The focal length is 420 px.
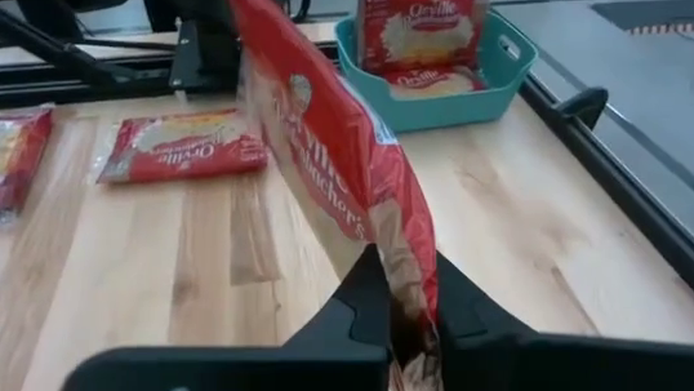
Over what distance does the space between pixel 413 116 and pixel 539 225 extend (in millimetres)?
166

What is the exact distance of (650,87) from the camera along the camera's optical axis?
7.065 feet

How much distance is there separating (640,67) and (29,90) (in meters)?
2.781

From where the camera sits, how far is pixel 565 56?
237.7cm

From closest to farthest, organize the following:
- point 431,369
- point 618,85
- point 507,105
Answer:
point 431,369, point 507,105, point 618,85

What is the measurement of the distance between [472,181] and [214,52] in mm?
329

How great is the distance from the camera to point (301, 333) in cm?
6.4

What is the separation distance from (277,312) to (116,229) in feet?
0.546

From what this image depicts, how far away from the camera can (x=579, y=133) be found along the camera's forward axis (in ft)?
1.456

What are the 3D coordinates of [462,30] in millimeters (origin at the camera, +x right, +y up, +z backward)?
(137, 196, -492)

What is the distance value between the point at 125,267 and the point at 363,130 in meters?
0.302

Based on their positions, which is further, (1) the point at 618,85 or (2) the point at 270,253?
(1) the point at 618,85

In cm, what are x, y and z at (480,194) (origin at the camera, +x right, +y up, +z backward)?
(12.8, 0.1, -40.0)

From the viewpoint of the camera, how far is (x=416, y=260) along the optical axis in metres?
0.082

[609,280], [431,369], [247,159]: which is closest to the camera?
[431,369]

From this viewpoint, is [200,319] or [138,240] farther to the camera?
[138,240]

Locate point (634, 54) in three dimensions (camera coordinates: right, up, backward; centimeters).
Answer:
(167.4, 82.1, -240.4)

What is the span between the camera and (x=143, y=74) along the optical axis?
49.5 centimetres

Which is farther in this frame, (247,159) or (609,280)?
(247,159)

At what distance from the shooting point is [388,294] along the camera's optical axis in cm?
7.8

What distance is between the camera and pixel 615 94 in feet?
6.883

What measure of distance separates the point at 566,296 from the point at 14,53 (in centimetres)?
68.9

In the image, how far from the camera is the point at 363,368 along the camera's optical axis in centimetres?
3.5
